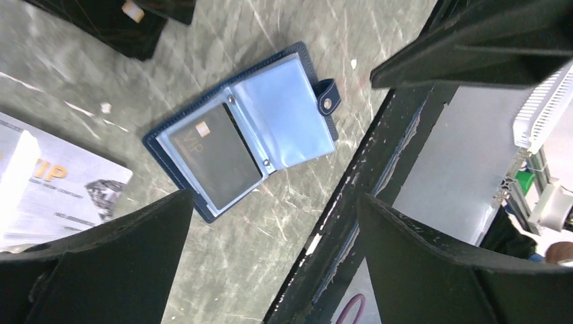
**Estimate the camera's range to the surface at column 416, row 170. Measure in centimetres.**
45.3

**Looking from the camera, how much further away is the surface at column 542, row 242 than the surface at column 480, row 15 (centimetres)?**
85.4

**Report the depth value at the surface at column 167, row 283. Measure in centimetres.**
12.0

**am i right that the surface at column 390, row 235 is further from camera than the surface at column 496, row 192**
no

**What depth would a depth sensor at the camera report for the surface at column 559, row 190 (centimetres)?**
83.0

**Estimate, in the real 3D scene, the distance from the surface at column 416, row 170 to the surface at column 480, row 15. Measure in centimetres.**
37.1

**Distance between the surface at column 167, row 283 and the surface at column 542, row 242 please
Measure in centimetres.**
125.9

